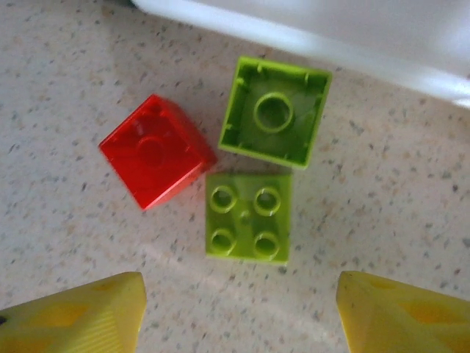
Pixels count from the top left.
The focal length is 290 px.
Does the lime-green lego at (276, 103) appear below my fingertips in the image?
no
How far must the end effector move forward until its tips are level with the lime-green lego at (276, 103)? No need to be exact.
0.03 m
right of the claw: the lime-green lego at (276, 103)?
yes
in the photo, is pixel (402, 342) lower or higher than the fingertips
lower
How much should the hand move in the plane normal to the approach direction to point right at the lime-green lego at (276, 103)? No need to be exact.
right: 0.01 m / up: 0.05 m
